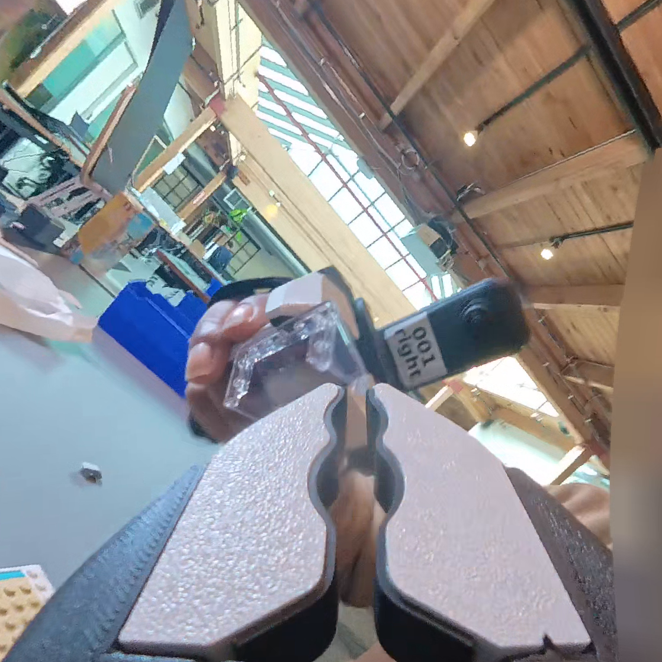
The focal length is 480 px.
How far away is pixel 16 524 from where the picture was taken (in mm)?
272

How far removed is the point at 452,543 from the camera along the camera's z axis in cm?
7.2

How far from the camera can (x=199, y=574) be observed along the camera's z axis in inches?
2.67

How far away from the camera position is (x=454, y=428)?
0.103m

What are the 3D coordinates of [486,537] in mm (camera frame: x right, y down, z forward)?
(26, 35, 72)

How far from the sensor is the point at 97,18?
5.210 meters

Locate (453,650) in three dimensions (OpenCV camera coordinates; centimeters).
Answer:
(1.7, 4.5, 5.7)

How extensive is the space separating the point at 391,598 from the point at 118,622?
3.8 cm

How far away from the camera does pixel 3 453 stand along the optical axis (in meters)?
0.320

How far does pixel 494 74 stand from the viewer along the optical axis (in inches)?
156.72

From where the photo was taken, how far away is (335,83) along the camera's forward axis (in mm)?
5459

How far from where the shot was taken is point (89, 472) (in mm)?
369

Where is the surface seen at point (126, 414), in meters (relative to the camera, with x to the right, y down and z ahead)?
(-0.225, 0.104, 0.540)
